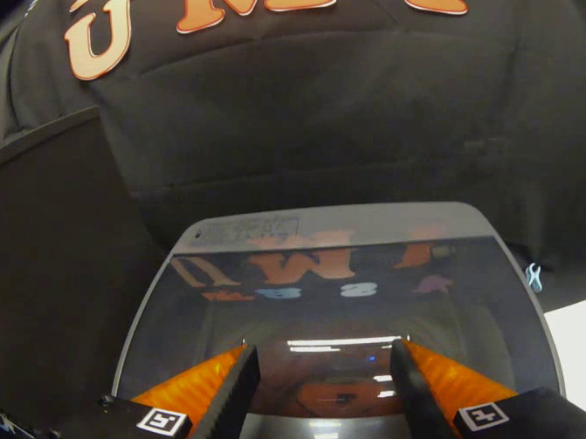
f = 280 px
How far back from the lens is the spot at pixel column 526, row 98?
512 mm
How far away from the viewer does the spot at pixel column 128, row 70 sit?
574 mm
From where this photo was taken, how far away is the spot at pixel column 390, row 101?
597 mm
What's the z-distance of the spot at pixel column 522, row 157 from the camera?
628 mm
Can you tell me whether the spot at pixel column 230, row 45 or the spot at pixel column 188, row 132 is closer to the camera?
the spot at pixel column 230, row 45
